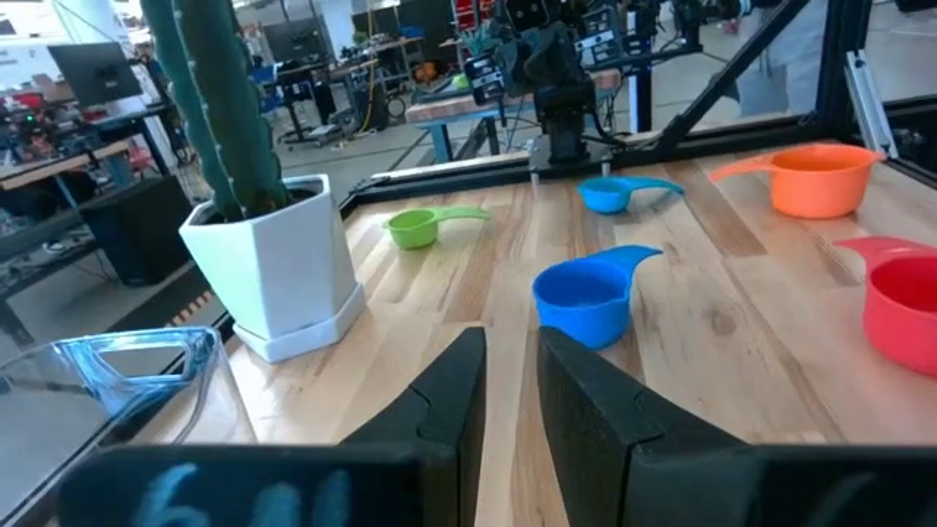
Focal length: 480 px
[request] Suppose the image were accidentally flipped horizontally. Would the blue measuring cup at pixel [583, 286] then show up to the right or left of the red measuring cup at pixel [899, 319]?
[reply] right
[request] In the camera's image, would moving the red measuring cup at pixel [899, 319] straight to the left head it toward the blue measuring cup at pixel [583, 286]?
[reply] yes
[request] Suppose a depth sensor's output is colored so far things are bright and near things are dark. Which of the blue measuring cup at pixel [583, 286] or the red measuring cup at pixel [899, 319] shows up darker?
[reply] the red measuring cup
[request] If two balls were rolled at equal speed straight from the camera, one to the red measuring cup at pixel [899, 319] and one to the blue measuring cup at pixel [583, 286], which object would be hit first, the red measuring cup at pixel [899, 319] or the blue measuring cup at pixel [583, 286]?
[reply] the red measuring cup
